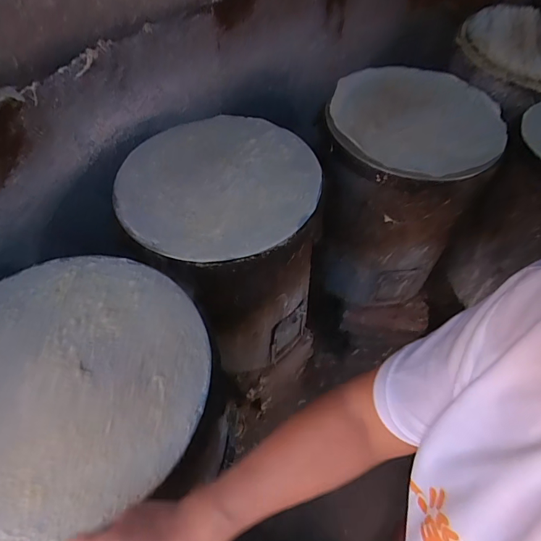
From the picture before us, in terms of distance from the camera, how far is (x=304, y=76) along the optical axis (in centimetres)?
118.4

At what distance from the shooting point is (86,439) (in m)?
0.47

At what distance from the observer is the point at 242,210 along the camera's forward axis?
27.46 inches

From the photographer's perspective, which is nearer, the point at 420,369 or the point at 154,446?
the point at 420,369

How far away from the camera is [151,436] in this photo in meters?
0.48

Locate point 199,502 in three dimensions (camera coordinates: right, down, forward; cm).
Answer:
(-6.6, 21.7, 38.1)

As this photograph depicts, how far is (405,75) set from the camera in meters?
0.97

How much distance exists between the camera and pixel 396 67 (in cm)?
98.5

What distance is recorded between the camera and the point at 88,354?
1.743ft

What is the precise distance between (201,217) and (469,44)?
966 millimetres

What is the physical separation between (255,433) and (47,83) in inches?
43.47

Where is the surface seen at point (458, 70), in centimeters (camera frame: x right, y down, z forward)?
(51.5, -54.9, 111.5)

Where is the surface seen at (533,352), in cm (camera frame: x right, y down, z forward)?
(14.5, 4.5, 22.4)

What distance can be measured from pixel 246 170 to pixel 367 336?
758 millimetres

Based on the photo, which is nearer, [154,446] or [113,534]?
[113,534]

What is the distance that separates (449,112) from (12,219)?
35.66 inches

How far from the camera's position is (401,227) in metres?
0.91

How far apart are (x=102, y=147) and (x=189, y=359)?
0.56 metres

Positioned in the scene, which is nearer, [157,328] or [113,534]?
[113,534]

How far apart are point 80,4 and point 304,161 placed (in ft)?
2.03

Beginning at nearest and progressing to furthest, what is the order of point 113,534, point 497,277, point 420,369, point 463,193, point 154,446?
point 420,369 < point 113,534 < point 154,446 < point 463,193 < point 497,277

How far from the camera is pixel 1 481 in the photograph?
0.45 meters

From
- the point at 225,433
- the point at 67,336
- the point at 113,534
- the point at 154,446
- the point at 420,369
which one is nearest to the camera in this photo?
the point at 420,369
